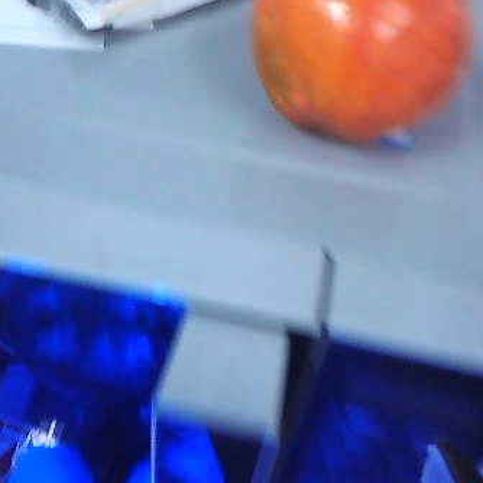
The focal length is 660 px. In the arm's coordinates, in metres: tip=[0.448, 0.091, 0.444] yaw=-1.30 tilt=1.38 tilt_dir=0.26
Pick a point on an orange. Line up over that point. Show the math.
Orange: at (360, 26)
Going straight down, the gripper lands: below the picture
Error right in the picture ≈ 0.044 m
Error up in the picture ≈ 0.138 m
Picture right, in the arm's axes = (cos(yaw), sin(yaw)) = (cos(-1.30), sin(-1.30)) = (0.267, -0.964)
Picture up, in the arm's axes = (-sin(yaw), cos(yaw)) = (0.964, 0.267)
Move = error right × picture right + error up × picture up = 0.044 × (0.267, -0.964) + 0.138 × (0.964, 0.267) = (0.145, -0.006) m
Goal = tip + move = (0.448, 0.091) + (0.145, -0.006) = (0.593, 0.085) m
Length of the move = √(0.145² + (-0.006)²) = 0.145 m
Lined up before the move (within 0.02 m)? 0.145 ≥ 0.02, so no
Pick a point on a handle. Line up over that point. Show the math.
Handle: at (223, 412)
Going straight down, the gripper lands: below the picture
Error right in the picture ≈ 0.010 m
Error up in the picture ≈ 0.049 m
Picture right, in the arm's axes = (cos(yaw), sin(yaw)) = (cos(-1.30), sin(-1.30)) = (0.267, -0.964)
Picture up, in the arm's axes = (-sin(yaw), cos(yaw)) = (0.964, 0.267)
Move = error right × picture right + error up × picture up = 0.010 × (0.267, -0.964) + 0.049 × (0.964, 0.267) = (0.050, 0.003) m
Goal = tip + move = (0.448, 0.091) + (0.050, 0.003) = (0.498, 0.094) m
Length of the move = √(0.050² + 0.003²) = 0.050 m
Lined up before the move (within 0.02 m)? 0.050 ≥ 0.02, so no
